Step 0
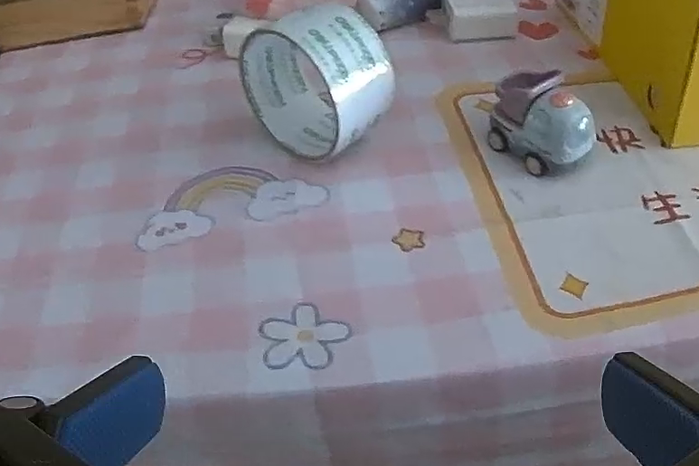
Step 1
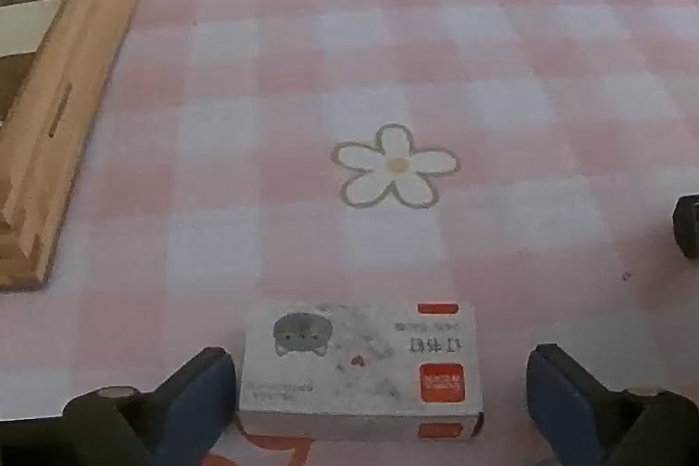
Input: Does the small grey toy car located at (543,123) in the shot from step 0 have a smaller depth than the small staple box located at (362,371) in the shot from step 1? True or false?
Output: false
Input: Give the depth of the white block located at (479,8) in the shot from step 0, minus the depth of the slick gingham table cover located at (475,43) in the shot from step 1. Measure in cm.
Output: 22.0cm
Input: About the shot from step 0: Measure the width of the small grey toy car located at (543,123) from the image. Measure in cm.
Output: about 6.2cm
